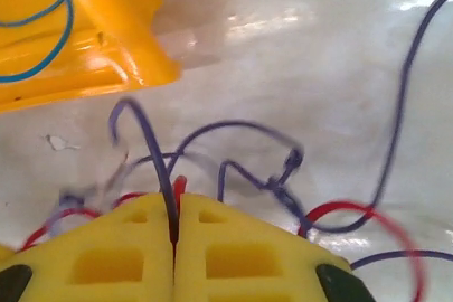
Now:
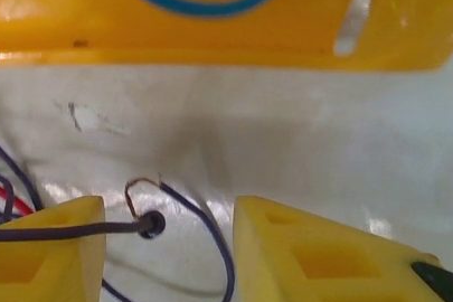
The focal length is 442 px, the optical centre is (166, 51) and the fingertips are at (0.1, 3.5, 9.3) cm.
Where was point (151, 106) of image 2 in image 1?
[90, 129]
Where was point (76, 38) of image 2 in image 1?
[15, 96]
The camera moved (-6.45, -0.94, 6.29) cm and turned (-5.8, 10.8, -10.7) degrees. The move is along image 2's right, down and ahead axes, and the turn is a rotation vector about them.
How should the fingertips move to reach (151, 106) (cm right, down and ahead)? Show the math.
Match in image 1: (90, 129)
Lens distortion: small
Corrected for the turn = (90, 129) rotated by (5.8, -10.8, 10.7) degrees = (-8, 63)
Shift in x = -8 − 151 = -159 px
Pixels from centre = -8 − 166 = -174 px
Depth = (focal length × move right − pixels from centre × move ahead) ÷ shift = (442 × (-6.45) − (-174) × 6.29) ÷ (-159) = (-2850.9 − (-1094.46)) ÷ (-159) = -1756.44 ÷ (-159) = 11.0 cm
Right of the camera = (x − centre x) × depth ÷ focal length = (151 − 166) × 11.0 ÷ 442 = -0.4 cm
Down from the camera = (y − centre y) × depth ÷ focal length = (106 − 51) × 11.0 ÷ 442 = 1.4 cm
From the fingertips = (right, down, depth) − fingertips = (-0.4, 1.4, 11.0) − (0.1, 3.5, 9.3) = (-0.5, -2.1, 1.7) cm
Is that point where the fingertips would close? no
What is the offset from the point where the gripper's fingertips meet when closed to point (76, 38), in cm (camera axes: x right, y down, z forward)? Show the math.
Match in image 1: (15, 96)
Lens distortion: small
Corrected for the turn = (15, 96) rotated by (5.8, -10.8, 10.7) degrees = (-87, 14)
Shift in x = -87 − 76 = -163 px
Pixels from centre = -87 − 166 = -253 px
Depth = (focal length × move right − pixels from centre × move ahead) ÷ shift = (442 × (-6.45) − (-253) × 6.29) ÷ (-163) = (-2850.9 − (-1591.37)) ÷ (-163) = -1259.53 ÷ (-163) = 7.7 cm
Right of the camera = (x − centre x) × depth ÷ focal length = (76 − 166) × 7.7 ÷ 442 = -1.6 cm
Down from the camera = (y − centre y) × depth ÷ focal length = (38 − 51) × 7.7 ÷ 442 = -0.2 cm
From the fingertips = (right, down, depth) − fingertips = (-1.6, -0.2, 7.7) − (0.1, 3.5, 9.3) = (-1.7, -3.7, -1.6) cm
Is that point where the fingertips would close? no
